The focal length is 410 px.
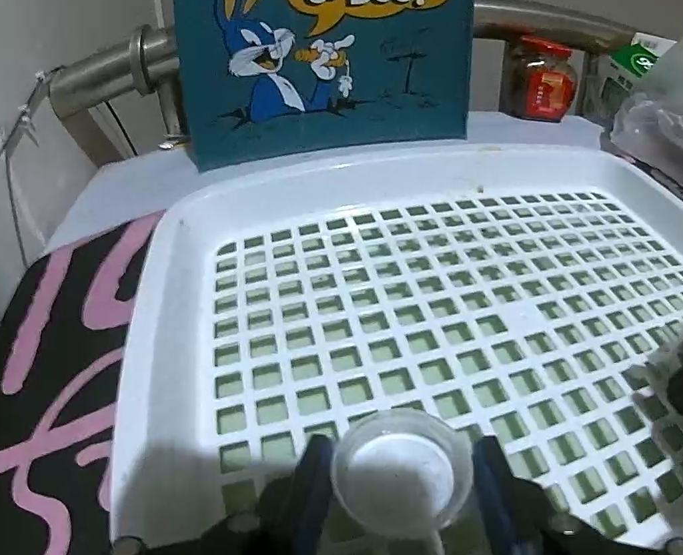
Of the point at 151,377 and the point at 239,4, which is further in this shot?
the point at 239,4

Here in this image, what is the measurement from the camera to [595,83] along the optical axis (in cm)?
43.0

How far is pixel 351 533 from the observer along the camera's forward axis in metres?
0.103

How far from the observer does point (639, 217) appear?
22.9 cm

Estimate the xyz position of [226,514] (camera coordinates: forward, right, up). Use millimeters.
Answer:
(112, -40, -73)

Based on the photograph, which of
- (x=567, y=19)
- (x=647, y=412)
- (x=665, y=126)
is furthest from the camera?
(x=567, y=19)

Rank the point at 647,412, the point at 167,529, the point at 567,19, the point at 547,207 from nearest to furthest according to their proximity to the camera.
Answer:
the point at 167,529, the point at 647,412, the point at 547,207, the point at 567,19

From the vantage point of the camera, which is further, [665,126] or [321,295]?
[665,126]

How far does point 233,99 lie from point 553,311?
0.308 m

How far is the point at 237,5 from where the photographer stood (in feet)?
0.936

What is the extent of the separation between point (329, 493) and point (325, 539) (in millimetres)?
20

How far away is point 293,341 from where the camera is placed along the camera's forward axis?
0.166 m

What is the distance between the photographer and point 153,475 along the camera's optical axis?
0.336 ft

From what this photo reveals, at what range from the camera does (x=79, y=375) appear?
6.96 inches

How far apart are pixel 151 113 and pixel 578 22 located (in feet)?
2.099

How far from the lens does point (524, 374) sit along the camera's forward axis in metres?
0.142

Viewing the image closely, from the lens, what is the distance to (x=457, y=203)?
24.1 cm

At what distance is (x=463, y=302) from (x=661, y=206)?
0.569 ft

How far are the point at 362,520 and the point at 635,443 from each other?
0.333 feet

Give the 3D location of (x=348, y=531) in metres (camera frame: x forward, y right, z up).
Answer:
(0.104, 0.000, -0.074)

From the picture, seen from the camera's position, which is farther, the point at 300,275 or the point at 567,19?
the point at 567,19

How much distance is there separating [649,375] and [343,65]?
33.4cm

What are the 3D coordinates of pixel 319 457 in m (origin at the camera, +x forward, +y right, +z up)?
(0.102, -0.007, -0.047)
